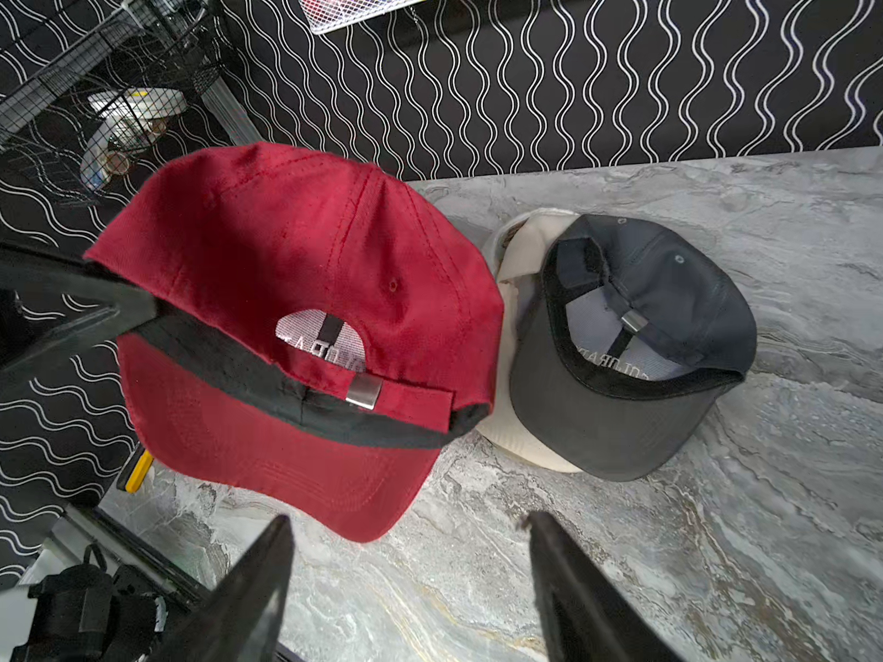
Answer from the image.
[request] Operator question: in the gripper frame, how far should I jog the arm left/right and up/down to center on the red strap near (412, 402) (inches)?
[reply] left: 0.1 in, down: 1.8 in
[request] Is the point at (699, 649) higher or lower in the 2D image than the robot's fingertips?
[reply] lower
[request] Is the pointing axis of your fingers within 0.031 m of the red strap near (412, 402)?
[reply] no
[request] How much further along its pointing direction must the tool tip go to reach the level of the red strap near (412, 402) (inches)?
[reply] 4.4 in
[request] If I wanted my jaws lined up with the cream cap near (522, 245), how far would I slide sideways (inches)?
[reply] right: 4.6 in
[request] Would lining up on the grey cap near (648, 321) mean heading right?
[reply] yes
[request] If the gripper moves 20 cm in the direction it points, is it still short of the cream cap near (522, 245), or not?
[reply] yes
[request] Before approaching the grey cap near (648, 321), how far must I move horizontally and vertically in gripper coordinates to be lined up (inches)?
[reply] right: 9.5 in, down: 3.3 in
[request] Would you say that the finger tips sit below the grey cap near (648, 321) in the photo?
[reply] yes
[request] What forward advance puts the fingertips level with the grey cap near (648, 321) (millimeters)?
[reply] 287 mm
